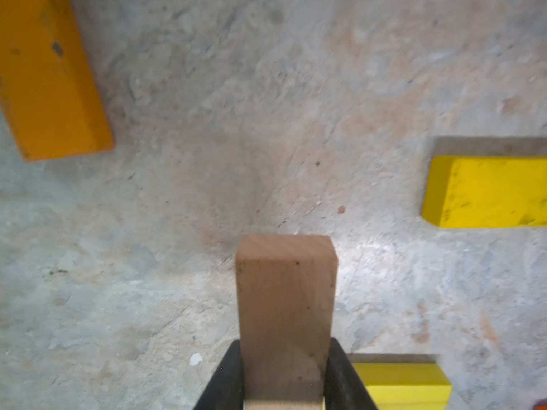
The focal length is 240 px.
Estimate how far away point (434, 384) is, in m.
0.138
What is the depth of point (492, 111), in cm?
10.9
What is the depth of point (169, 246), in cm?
11.7
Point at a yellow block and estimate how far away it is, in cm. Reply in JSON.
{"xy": [482, 192], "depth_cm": 10.5}
